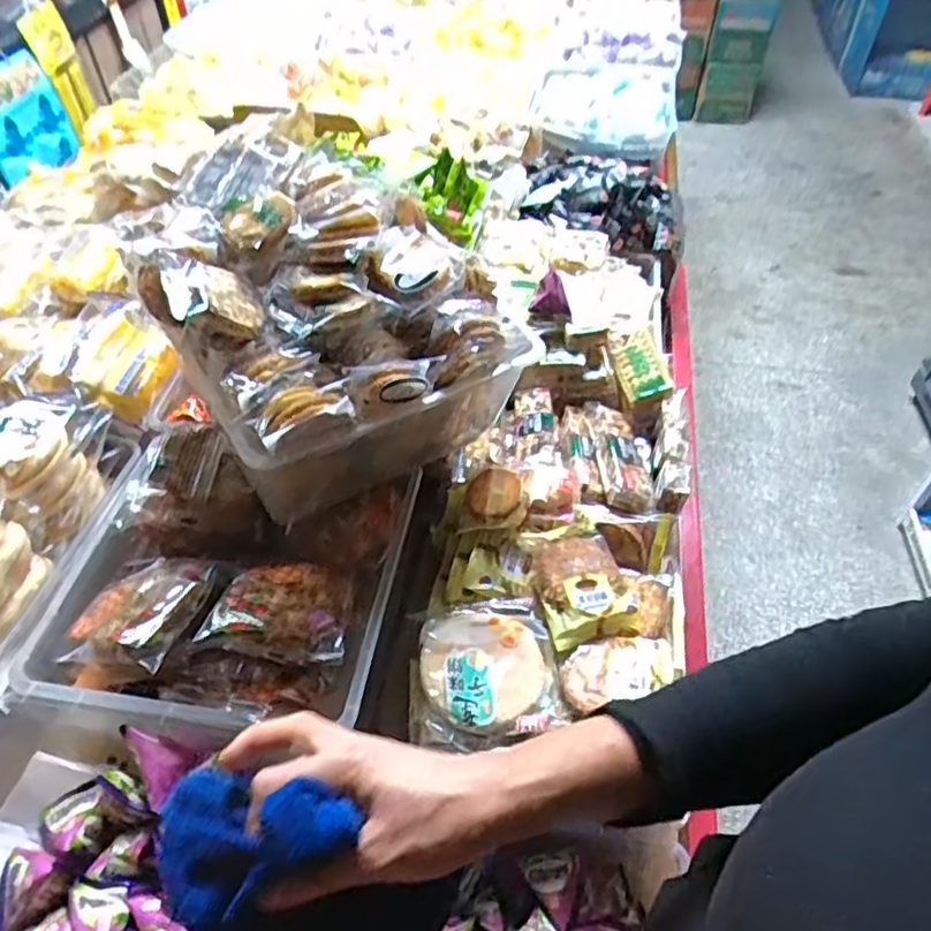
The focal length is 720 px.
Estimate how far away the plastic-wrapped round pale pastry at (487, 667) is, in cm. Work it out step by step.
Edges: (412, 676), (557, 676)
Physical span ≈ 12.6 cm
Span in the image = 557 − 412 = 145 px
Depth = focal length × physical span / span in the image = 720 × 12.6 / 145 = 62.6 cm
